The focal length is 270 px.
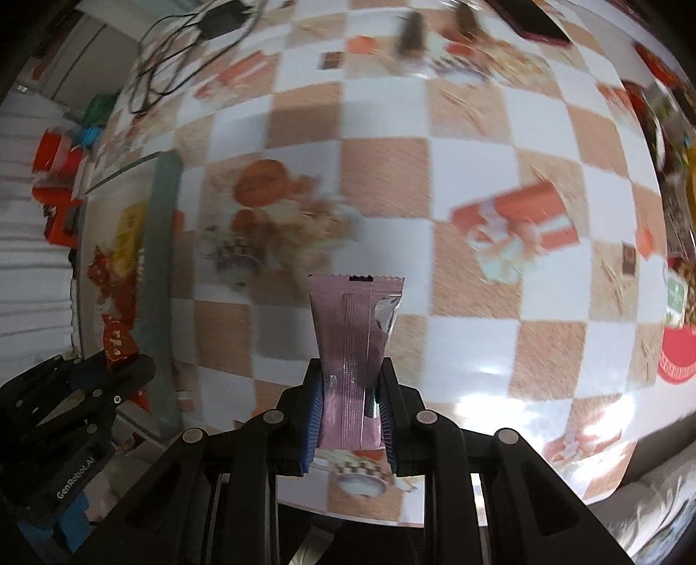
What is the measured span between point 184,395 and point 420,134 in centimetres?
32.5

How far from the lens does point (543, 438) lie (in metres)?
0.158

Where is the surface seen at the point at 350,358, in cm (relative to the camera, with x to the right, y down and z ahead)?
(0.0, 2.5, 10.7)

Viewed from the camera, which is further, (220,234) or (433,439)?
(220,234)

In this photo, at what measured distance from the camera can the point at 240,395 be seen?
21.4 cm

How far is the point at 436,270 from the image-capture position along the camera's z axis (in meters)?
0.173

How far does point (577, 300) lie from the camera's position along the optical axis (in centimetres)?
14.9

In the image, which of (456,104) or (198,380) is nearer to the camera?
(456,104)

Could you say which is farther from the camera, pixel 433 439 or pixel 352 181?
pixel 352 181

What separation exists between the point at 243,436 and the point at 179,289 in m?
0.211

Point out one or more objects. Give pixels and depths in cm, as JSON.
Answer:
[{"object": "pink wrapped bar", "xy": [355, 343], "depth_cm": 10.7}]

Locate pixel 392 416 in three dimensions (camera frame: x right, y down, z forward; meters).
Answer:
(0.014, 0.038, 0.079)

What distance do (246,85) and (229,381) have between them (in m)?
0.290

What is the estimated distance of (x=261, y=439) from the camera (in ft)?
0.215

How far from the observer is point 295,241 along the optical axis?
0.193m

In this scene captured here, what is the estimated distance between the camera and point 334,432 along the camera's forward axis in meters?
0.108

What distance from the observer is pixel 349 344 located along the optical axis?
0.351 ft

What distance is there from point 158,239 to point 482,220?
10.88 inches
